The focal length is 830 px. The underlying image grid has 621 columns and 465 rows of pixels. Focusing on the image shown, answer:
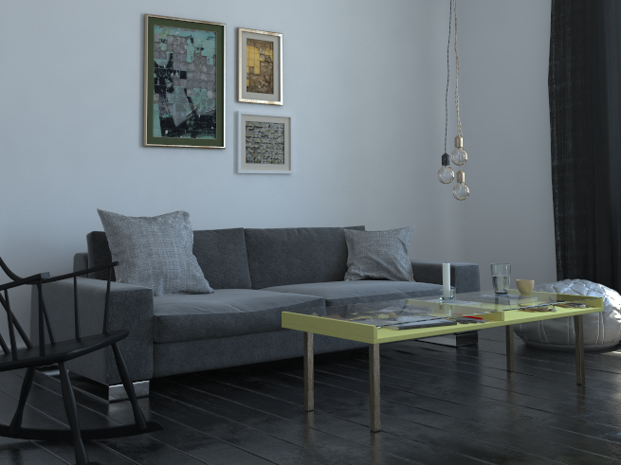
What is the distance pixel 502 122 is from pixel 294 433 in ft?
12.5

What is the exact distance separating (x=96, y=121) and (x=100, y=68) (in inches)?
12.4

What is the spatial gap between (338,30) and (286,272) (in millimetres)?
1890

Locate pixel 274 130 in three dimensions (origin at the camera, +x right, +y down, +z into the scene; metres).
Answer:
(-0.24, -0.69, 5.61)

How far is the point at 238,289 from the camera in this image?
474cm

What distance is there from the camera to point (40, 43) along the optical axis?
4.69 meters

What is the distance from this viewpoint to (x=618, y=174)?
532 centimetres

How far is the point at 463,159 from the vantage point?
143 inches

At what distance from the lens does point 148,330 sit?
3862 mm

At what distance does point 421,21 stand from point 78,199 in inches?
120

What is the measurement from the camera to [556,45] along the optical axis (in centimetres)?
569

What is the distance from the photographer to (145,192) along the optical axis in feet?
16.7

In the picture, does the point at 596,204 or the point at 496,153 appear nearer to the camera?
the point at 596,204

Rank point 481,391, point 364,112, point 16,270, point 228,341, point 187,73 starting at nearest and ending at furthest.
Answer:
point 481,391 < point 228,341 < point 16,270 < point 187,73 < point 364,112

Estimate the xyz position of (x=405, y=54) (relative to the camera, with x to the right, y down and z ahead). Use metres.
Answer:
(0.73, -1.37, 6.29)

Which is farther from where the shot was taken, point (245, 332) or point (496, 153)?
point (496, 153)

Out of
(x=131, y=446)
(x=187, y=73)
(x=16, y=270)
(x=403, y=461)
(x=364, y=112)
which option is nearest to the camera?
(x=403, y=461)

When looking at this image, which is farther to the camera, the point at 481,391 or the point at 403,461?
the point at 481,391

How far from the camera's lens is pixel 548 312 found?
3749 mm

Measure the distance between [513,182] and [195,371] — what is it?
9.78 feet

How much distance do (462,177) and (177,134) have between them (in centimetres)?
215

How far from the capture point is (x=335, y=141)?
5.91 meters

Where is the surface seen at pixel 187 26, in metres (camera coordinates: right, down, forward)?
(-0.78, -1.30, 5.20)
